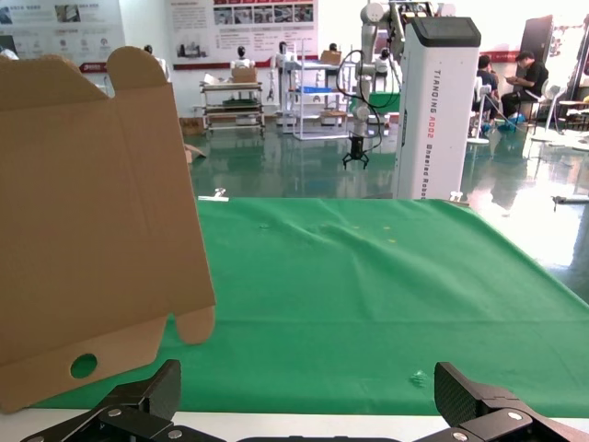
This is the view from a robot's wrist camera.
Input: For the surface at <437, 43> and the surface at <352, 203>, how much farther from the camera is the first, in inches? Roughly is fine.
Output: Approximately 37 inches.
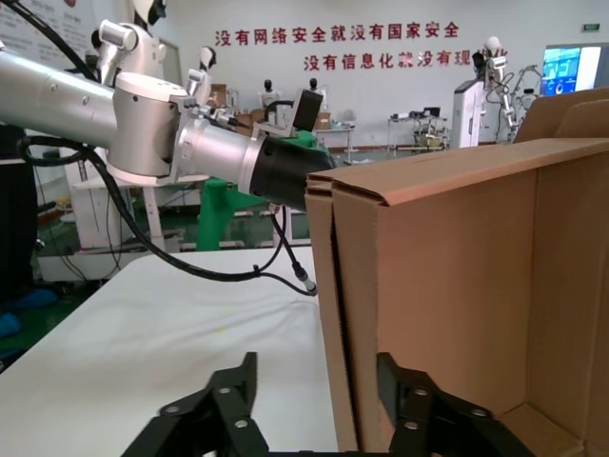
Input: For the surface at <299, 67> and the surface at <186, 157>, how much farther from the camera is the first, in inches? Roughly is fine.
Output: Approximately 179 inches.
